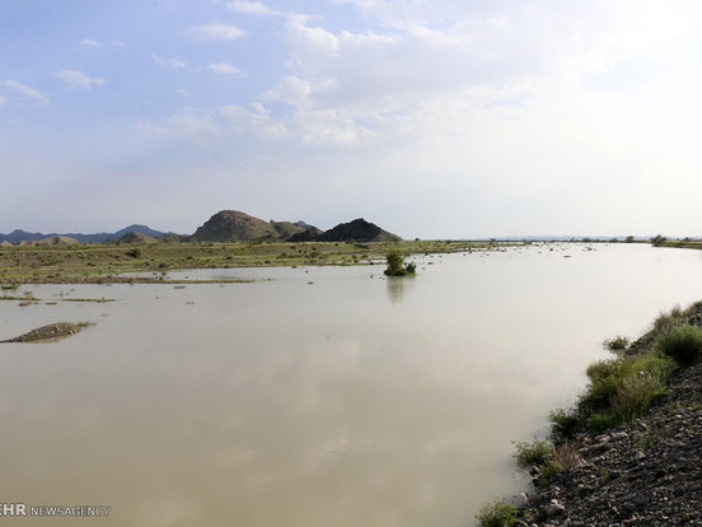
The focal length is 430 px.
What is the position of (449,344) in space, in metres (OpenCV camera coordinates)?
(4.76, 3.91, 20.73)

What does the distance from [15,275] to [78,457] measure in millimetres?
65429

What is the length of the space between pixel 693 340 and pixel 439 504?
9.48 m

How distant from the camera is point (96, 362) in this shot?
65.2ft

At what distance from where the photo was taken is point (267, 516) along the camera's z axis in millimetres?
8443

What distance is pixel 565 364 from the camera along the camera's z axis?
17.0m

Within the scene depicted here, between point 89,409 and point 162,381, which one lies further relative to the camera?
point 162,381

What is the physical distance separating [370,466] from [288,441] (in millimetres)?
2520

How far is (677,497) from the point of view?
646 centimetres

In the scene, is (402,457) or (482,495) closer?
(482,495)

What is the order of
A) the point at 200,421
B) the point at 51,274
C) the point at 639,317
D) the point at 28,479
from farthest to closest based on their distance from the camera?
the point at 51,274, the point at 639,317, the point at 200,421, the point at 28,479

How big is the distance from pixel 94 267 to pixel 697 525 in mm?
82746

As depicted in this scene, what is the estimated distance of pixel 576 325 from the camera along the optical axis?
23977 millimetres

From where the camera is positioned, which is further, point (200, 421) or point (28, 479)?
point (200, 421)

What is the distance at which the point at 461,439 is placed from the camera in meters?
11.1

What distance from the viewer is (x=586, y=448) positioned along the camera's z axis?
9.30 m

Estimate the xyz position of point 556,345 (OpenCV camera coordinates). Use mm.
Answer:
(9499, 3806, 19772)

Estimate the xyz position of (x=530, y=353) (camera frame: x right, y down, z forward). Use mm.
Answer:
(7856, 3925, 18686)

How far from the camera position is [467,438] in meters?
11.2

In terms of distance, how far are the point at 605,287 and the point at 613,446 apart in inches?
1453

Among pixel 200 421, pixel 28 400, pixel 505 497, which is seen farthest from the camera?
pixel 28 400

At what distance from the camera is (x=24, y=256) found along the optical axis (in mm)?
79005

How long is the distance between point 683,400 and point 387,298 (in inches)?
1085
